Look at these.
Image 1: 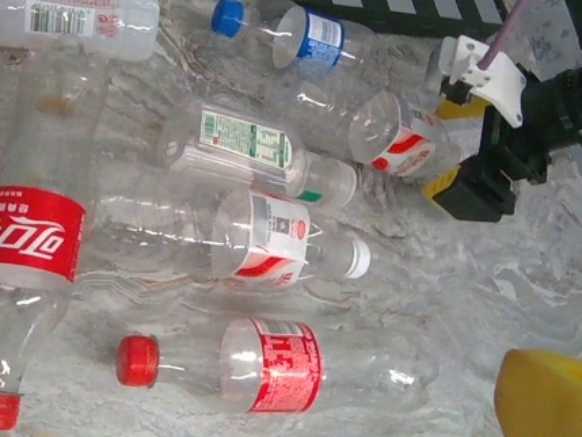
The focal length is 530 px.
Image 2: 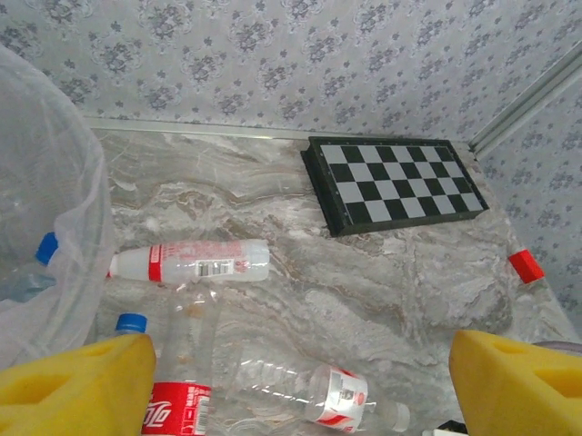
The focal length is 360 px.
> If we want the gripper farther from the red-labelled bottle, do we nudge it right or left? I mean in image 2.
right
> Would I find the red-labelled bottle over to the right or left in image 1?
left
